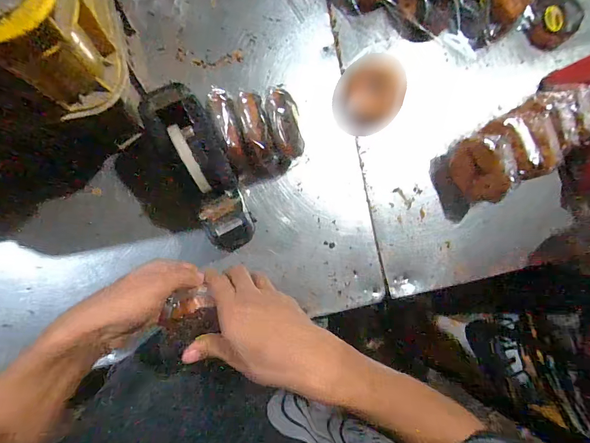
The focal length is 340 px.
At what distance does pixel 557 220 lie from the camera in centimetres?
56.1

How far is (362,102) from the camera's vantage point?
0.516 metres

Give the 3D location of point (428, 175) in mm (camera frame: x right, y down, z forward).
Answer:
(215, -75, 553)

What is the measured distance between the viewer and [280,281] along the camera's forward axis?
503 millimetres

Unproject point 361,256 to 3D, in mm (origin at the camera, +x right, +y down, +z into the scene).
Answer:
(103, 53, 526)

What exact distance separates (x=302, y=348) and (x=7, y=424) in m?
0.224

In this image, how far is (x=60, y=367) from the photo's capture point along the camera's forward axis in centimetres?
26.5

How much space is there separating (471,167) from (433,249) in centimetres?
13.6

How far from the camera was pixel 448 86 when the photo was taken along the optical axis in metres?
0.584

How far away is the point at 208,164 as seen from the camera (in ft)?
1.385

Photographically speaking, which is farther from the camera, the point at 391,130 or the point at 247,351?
the point at 391,130

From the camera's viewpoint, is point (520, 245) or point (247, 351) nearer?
point (247, 351)

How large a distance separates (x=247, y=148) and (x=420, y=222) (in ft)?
0.969

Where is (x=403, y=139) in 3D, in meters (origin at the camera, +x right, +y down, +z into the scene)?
(0.182, -0.137, 0.571)

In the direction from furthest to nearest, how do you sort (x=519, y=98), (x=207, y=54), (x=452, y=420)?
(x=519, y=98) > (x=207, y=54) > (x=452, y=420)

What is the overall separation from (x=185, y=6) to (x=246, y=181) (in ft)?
0.941

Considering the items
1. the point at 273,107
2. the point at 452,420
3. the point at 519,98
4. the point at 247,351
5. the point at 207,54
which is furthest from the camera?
the point at 519,98

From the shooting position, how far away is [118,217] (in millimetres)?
489

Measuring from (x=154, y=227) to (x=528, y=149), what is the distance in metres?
0.526

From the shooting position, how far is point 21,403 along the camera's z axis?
25.6cm

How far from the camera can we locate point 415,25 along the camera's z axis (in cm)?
54.2

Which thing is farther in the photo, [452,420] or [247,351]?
[452,420]

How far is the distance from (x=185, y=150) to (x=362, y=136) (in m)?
0.282
